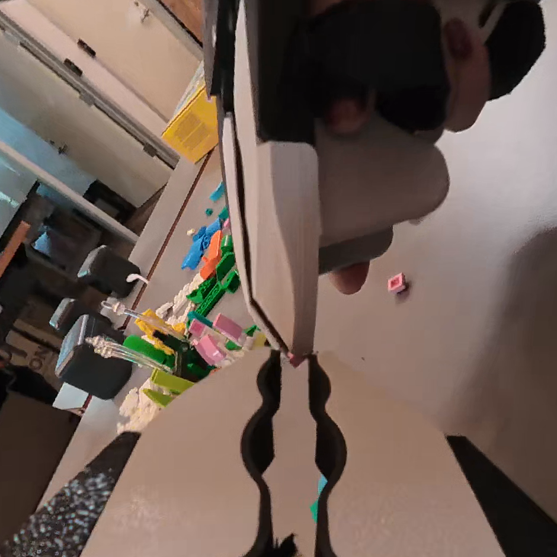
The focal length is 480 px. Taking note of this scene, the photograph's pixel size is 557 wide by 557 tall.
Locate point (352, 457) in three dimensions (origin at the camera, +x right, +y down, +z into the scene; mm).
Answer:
(14, 34, 83)

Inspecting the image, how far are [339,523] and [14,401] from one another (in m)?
0.655

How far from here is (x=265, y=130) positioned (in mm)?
128

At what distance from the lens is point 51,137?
5.136 m

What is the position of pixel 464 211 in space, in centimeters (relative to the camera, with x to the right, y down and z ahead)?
(8.8, -2.8, 23.7)

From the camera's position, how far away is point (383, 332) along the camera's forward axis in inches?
8.99

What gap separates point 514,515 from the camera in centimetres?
7.0

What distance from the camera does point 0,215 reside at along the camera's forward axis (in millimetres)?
3968

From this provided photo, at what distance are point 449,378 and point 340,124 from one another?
0.337 feet

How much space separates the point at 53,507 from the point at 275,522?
15.5cm

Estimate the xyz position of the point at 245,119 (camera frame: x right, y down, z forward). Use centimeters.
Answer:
(-0.9, -4.1, 14.5)

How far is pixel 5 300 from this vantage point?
1723 mm

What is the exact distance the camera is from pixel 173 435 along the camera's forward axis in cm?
9.0

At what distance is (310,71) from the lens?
0.438ft

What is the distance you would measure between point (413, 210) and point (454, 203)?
0.116 meters

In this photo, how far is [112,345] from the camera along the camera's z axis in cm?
30.7
